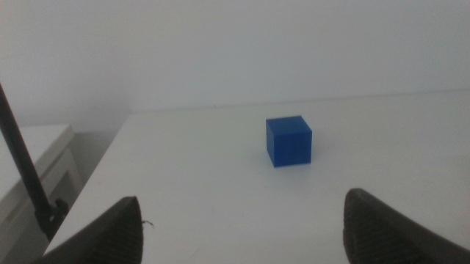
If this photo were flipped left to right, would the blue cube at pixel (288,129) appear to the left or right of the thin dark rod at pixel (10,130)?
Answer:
Left.
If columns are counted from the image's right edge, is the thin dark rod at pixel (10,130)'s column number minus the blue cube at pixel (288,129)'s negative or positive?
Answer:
Positive.
